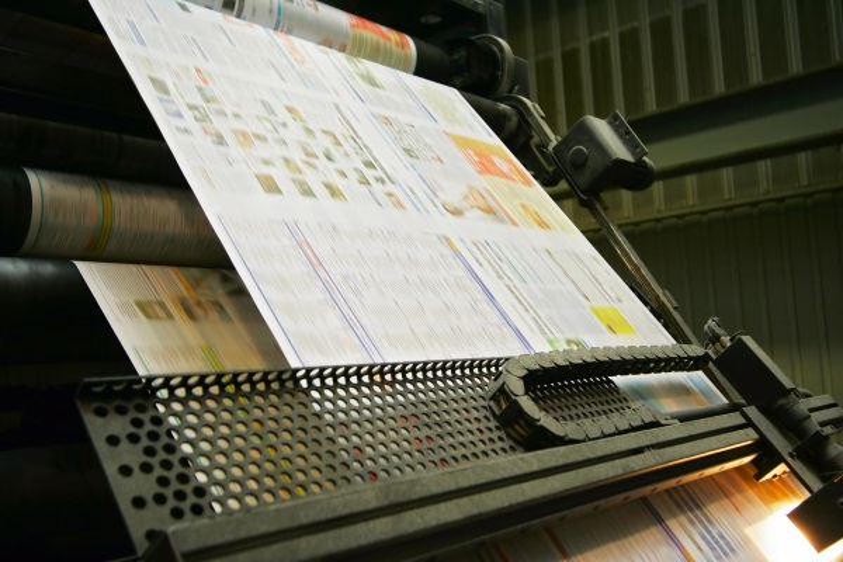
How far away does the perforated metal sheet at x=281, y=434 sit from the point where this was shot? No need to be exact.
2.5 meters.

Would you say the surface at x=304, y=277 lies more than 1 meter from where the camera is? Write 1 for yes and 0 for no.
1

What's the camera depth reading for the surface at x=68, y=267? No need to be exact.
It's 3.2 meters away.

Estimate how far from the lens the surface at x=232, y=61 is. No need to be exact.
Close to 3.3 meters.

What's the camera depth reading for the surface at x=120, y=194? No need to be exact.
Close to 3.2 meters.

Give me the direct distance from the perforated metal sheet at x=281, y=434 to the surface at x=232, y=61. No need to be exact.
Around 1.3 meters.

Can you measure the surface at x=68, y=267 to the surface at x=120, y=194? No need to be exact.
Looks like 0.2 meters.

